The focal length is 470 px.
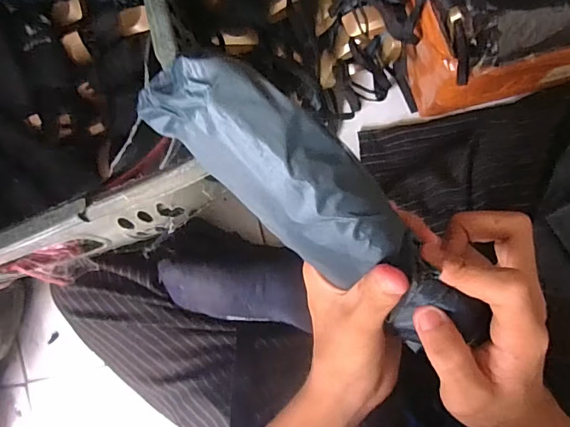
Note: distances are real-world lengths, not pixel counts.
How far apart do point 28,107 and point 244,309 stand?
0.364 meters

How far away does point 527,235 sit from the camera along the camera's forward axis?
0.241m

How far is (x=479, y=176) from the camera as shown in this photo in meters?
0.493

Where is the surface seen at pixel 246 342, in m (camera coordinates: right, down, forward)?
(-0.044, 0.150, 0.543)

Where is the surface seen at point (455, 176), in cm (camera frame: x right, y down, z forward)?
(18.4, -3.9, 50.2)

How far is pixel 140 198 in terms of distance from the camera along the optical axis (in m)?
0.322

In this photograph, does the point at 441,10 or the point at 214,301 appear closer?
the point at 441,10

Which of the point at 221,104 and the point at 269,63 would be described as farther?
the point at 269,63

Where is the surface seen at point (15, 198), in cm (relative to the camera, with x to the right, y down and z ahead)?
(-31.7, -1.7, 55.1)

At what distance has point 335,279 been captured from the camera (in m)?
0.253

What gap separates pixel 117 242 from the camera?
0.382m

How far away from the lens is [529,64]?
42.0 cm

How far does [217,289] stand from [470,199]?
29.2cm

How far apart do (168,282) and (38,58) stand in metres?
0.320

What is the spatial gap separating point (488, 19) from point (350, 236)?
29.0cm

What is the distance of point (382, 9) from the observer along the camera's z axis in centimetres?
45.1

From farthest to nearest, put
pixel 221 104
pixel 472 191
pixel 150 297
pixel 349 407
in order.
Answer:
pixel 150 297
pixel 472 191
pixel 349 407
pixel 221 104

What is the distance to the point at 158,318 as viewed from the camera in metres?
0.543

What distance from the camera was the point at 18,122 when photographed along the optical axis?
56.9 cm

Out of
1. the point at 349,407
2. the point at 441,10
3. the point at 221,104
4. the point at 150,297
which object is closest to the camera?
the point at 221,104

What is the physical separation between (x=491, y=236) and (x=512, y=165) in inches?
10.60

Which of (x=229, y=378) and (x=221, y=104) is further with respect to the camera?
(x=229, y=378)

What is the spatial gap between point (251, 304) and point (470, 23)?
35.8 centimetres
